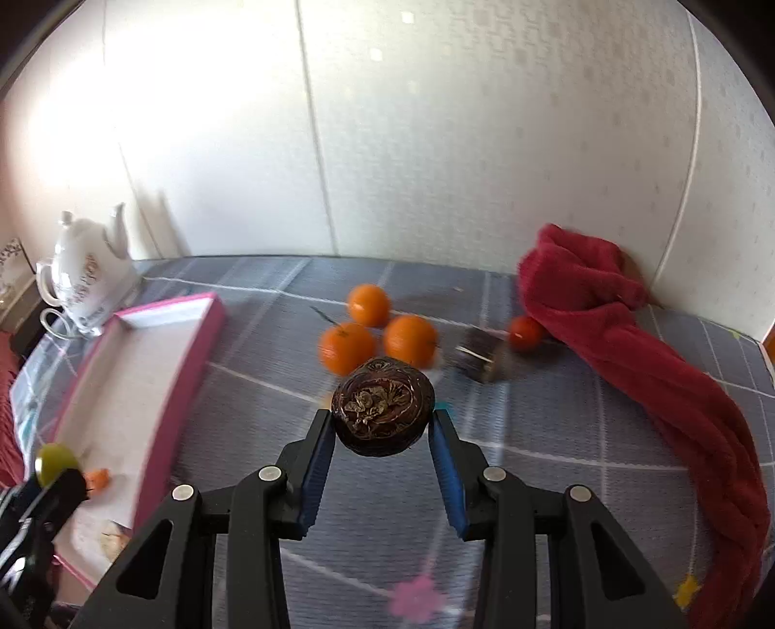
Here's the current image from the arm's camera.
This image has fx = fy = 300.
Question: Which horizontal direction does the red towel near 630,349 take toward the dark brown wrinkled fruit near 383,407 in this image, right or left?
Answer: Left

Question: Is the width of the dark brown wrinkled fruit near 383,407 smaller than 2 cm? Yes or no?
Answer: No

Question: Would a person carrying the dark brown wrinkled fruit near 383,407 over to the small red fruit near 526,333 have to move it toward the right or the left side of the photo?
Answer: Right

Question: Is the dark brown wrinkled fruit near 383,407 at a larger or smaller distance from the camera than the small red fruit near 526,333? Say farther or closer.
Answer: Closer

